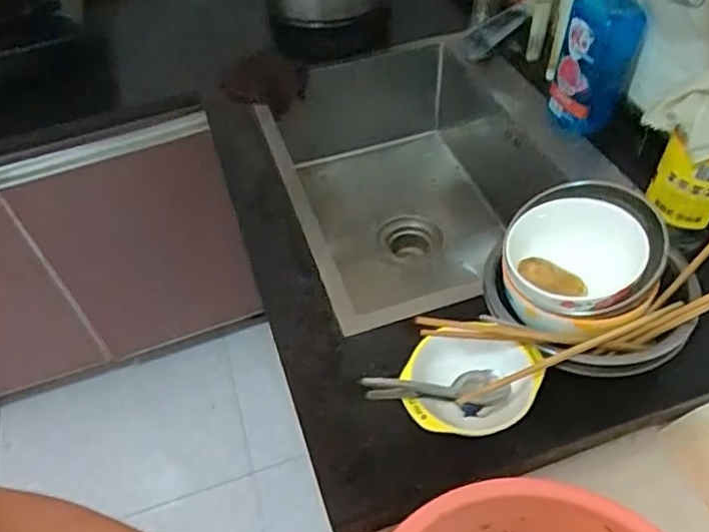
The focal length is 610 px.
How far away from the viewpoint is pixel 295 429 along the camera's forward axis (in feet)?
4.74

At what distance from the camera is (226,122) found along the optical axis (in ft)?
3.51

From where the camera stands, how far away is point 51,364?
1471mm

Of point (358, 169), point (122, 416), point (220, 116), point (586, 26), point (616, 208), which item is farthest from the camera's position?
point (122, 416)

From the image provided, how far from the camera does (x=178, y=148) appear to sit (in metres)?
1.14

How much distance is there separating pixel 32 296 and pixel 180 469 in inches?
20.85

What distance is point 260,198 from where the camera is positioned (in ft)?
2.83

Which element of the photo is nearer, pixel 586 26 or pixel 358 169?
pixel 586 26

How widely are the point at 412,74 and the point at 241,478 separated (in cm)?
96.3

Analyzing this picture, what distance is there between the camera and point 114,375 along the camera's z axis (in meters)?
1.63

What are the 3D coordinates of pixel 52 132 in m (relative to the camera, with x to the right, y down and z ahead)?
(-0.524, -0.231, 1.058)

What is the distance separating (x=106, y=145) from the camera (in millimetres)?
1128

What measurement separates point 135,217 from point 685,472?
1061 millimetres

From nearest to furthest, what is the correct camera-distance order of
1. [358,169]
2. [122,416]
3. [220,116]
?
[220,116]
[358,169]
[122,416]

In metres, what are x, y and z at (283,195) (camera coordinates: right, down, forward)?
(-0.097, -0.096, 0.841)

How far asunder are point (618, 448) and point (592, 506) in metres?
0.16

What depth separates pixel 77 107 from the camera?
1.11m

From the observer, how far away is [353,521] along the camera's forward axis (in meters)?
0.56

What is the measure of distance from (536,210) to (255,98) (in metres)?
0.53

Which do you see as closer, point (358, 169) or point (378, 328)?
point (378, 328)

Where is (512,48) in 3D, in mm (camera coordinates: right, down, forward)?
(261, -360, 1016)

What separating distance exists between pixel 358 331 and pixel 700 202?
0.40 m

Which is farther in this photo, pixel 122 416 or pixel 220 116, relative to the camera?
pixel 122 416
